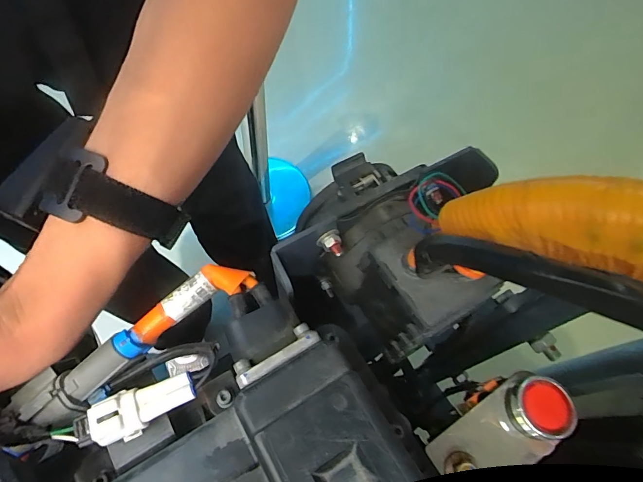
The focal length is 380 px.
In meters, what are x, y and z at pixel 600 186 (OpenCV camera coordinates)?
(0.081, -0.016, 0.110)

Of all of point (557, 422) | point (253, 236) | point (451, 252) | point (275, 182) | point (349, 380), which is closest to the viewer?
point (451, 252)

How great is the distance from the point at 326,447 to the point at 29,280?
160mm

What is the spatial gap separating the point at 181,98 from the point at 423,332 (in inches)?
6.12

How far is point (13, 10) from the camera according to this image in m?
0.304

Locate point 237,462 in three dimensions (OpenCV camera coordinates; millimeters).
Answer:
(-36, 94, 161)

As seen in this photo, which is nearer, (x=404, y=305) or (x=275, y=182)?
(x=404, y=305)

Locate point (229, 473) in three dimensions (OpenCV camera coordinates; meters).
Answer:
(-0.038, 0.097, 0.159)

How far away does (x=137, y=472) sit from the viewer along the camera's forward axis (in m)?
0.158

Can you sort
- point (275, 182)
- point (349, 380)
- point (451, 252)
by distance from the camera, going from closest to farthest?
1. point (451, 252)
2. point (349, 380)
3. point (275, 182)

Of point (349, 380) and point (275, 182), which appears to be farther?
point (275, 182)

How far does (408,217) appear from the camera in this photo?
0.742ft

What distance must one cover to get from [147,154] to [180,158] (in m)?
0.015

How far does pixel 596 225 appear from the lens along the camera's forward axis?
0.355 ft

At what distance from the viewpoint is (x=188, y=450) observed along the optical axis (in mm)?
162

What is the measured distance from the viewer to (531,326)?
249 mm

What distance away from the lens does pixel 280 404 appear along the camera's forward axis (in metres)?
0.151

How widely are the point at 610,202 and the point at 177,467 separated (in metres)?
0.184

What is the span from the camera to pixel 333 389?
0.152m

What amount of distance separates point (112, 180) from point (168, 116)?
0.136 ft

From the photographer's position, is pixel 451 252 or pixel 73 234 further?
pixel 73 234

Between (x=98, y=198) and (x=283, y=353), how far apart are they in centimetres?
11.5

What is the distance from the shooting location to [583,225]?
11.0cm
